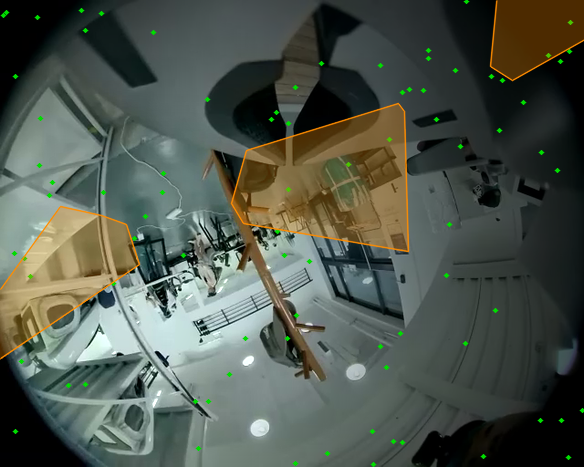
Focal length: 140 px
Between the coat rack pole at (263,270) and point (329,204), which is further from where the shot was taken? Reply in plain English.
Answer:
Point (329,204) is deeper.
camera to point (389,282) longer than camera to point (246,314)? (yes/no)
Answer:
no
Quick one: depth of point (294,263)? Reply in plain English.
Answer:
Depth: 6.26 m.
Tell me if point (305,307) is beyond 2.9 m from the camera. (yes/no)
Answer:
yes
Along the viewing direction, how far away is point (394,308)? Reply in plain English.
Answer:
3.18 m or so.
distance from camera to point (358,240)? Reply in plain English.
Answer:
I'd estimate 3.62 m.
